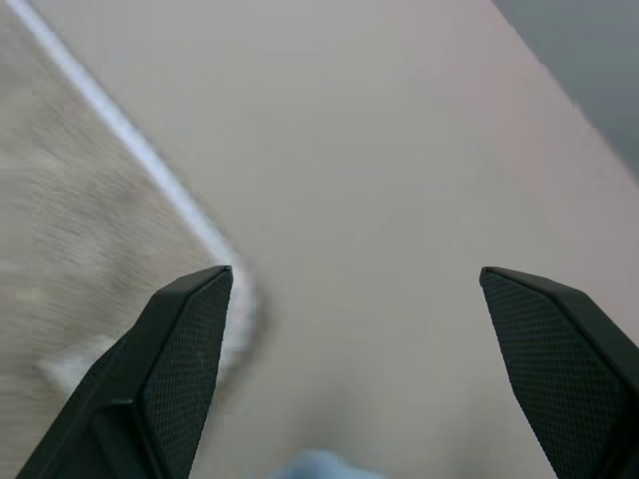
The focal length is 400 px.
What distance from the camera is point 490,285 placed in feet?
0.320

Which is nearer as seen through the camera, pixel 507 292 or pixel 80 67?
pixel 507 292

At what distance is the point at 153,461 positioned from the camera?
0.061 meters

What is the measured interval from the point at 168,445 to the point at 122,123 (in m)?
0.169

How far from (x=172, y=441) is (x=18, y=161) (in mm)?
156

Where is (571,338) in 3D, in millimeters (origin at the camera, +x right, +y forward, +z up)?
(44, 67, -17)

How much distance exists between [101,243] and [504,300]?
151 mm

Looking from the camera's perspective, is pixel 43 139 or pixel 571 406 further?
pixel 43 139

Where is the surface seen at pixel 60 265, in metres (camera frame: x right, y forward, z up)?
(-0.100, 0.153, -0.010)

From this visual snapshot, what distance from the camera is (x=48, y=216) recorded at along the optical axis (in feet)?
0.524

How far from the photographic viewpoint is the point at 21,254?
15.0 centimetres

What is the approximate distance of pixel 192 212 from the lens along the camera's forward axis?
18.4 centimetres

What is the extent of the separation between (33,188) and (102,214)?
1.12 inches

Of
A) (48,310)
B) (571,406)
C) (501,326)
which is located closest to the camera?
(571,406)

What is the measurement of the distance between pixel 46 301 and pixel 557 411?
0.163 meters

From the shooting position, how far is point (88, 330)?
14.7cm

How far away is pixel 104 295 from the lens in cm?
15.5

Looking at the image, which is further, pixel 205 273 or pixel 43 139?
pixel 43 139

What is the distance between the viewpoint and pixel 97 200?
0.170 meters

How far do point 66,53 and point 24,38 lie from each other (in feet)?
0.058

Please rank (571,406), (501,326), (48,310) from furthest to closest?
(48,310)
(501,326)
(571,406)

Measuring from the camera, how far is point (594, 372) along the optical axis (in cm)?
6.2

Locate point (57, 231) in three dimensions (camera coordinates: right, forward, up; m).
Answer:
(-0.105, 0.159, 0.003)
